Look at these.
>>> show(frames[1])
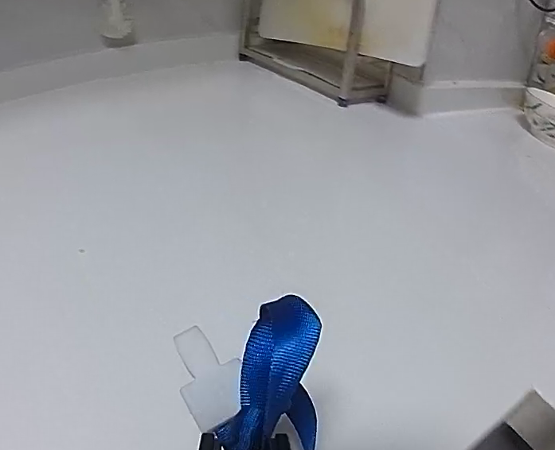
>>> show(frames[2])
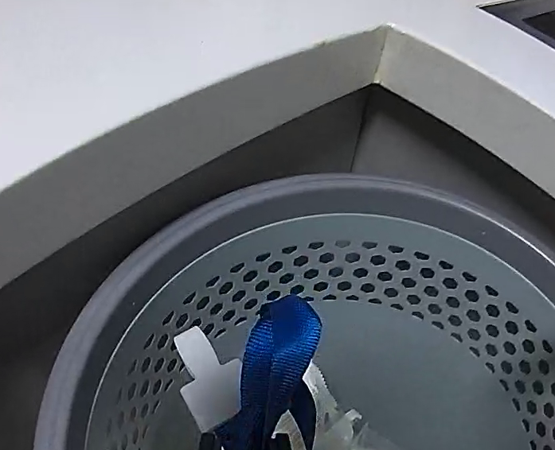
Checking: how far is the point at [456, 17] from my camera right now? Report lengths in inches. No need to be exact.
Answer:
About 10 in
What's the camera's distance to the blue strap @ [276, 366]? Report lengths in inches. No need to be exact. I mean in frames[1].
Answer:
About 4 in
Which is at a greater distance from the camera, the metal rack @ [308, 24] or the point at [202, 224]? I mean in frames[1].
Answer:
The metal rack @ [308, 24]
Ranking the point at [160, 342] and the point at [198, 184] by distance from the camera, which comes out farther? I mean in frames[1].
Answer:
The point at [198, 184]
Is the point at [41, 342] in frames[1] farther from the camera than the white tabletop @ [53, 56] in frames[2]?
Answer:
Yes
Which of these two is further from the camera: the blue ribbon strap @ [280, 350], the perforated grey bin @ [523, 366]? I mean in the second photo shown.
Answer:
The perforated grey bin
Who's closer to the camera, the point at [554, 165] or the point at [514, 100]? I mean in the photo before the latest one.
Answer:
The point at [554, 165]
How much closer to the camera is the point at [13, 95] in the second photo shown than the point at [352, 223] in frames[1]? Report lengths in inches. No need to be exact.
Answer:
8 in
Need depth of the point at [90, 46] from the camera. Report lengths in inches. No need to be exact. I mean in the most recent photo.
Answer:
About 8 in
